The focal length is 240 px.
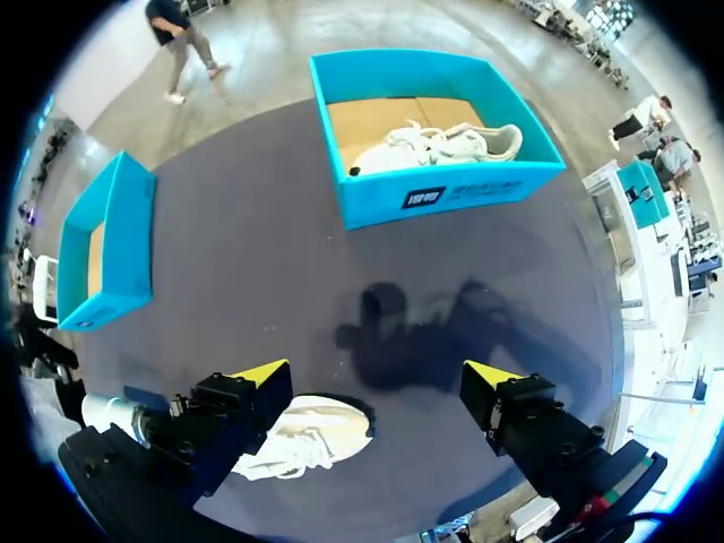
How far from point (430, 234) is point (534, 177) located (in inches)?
8.03

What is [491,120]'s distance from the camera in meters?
0.40

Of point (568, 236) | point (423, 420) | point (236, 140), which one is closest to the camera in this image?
point (423, 420)

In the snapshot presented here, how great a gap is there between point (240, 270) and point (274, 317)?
0.10 m

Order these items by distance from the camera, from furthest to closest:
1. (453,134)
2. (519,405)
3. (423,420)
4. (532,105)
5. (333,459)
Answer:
(532,105), (423,420), (453,134), (333,459), (519,405)

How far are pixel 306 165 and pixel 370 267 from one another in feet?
0.71

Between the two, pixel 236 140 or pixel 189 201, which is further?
pixel 236 140

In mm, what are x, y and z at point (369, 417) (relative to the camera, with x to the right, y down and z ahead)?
(-13, 216, 323)

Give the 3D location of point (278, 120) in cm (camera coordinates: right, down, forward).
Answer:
(-20.6, -32.8, 38.5)

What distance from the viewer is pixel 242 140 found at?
0.37 m

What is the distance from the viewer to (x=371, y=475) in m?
0.30

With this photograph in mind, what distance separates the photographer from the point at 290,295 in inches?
13.34

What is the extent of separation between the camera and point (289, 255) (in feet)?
1.14

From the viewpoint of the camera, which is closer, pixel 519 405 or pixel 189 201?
pixel 519 405

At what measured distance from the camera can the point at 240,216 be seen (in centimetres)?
34.8

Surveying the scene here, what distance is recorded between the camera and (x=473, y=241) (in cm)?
38.0

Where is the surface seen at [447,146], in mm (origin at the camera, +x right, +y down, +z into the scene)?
(96, -183, 285)

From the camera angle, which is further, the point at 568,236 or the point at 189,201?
the point at 568,236

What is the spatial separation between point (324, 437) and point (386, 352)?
15.3 cm

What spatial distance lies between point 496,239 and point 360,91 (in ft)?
1.30

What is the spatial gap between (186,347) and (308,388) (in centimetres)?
23.6

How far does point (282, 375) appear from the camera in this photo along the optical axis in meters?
0.09

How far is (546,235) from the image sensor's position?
40.3 cm
